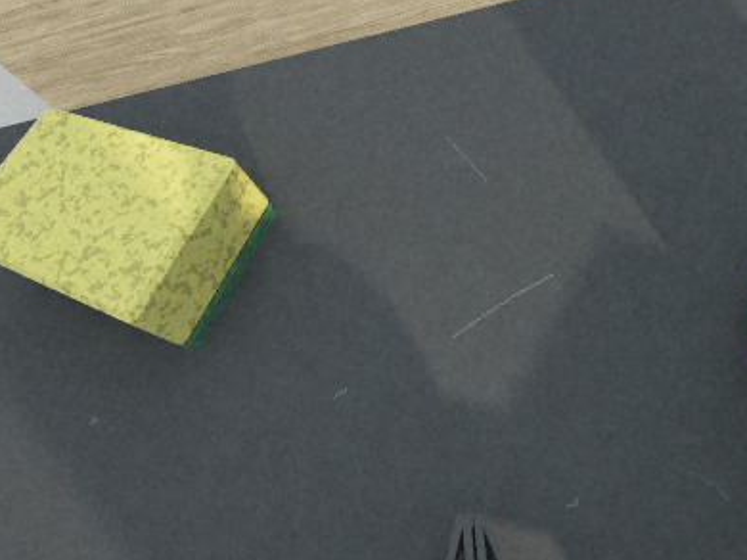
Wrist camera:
(1) Compute the lateral displacement of the sponge from the center of the fingertips.
Solution: 11.1 centimeters to the left
(2) Tell me the sideways distance I'd have to cover to line up with the point at 52,344.
Solution: 15.5 centimeters to the left
(3) Left/right offset of the point at 62,163 with respect to the end effector?
Solution: 14.2 centimeters to the left
(4) What direction, left or right, puts the gripper in line with the point at 50,449?
Solution: Left
